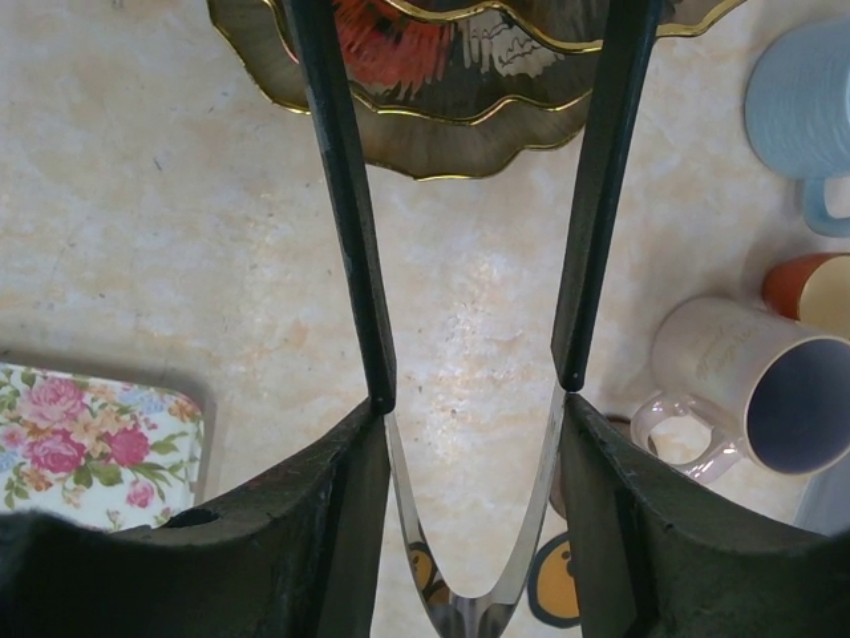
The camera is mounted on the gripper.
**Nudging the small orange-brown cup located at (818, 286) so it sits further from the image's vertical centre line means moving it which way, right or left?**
Right.

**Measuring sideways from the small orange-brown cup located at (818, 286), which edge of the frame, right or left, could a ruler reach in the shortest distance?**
Right.

